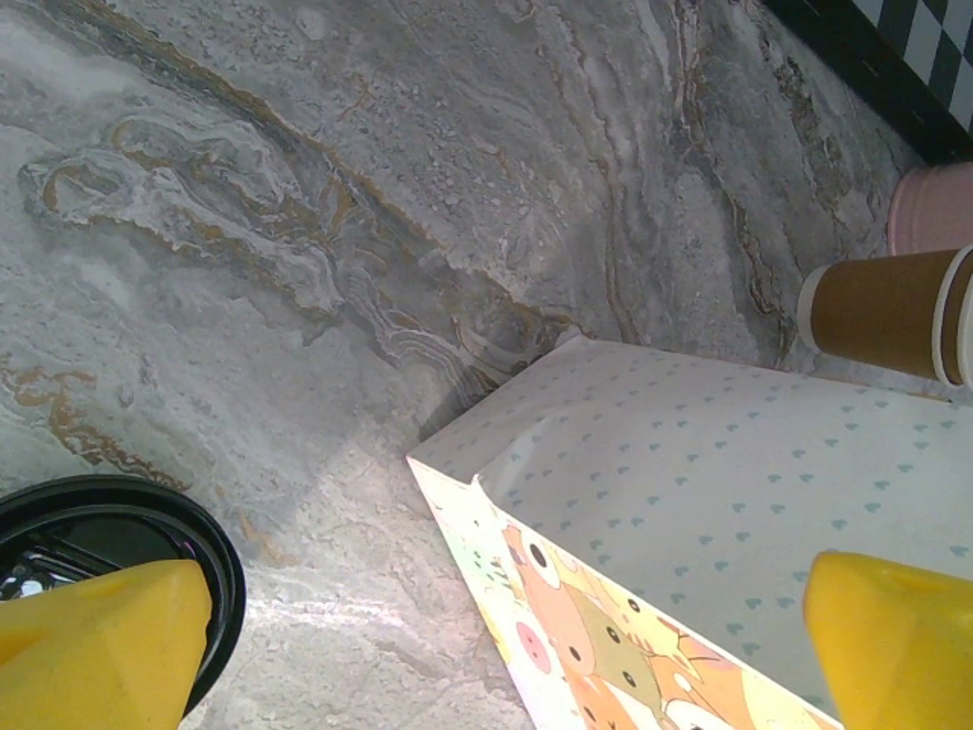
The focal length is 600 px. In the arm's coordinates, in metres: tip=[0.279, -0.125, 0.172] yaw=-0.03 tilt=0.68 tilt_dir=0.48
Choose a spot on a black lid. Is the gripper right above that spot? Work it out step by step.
Black lid: at (79, 528)
Where the gripper would land: (256, 413)
Offset right in the picture ≈ -0.058 m
Offset up in the picture ≈ -0.028 m
Picture right, in the arm's axes = (cos(yaw), sin(yaw)) = (cos(-0.03), sin(-0.03)) = (1.000, -0.030)
Picture up, in the arm's axes = (-sin(yaw), cos(yaw)) = (0.030, 1.000)
Move = offset right × picture right + offset up × picture up = -0.058 × (1.000, -0.030) + (-0.028) × (0.030, 1.000) = (-0.059, -0.026) m
Goal = tip + move = (0.279, -0.125) + (-0.059, -0.026) = (0.220, -0.151) m
Length of the move = √((-0.059)² + (-0.026)²) = 0.064 m
Lined up (within 0.02 m)? 0.064 ≥ 0.02, so no
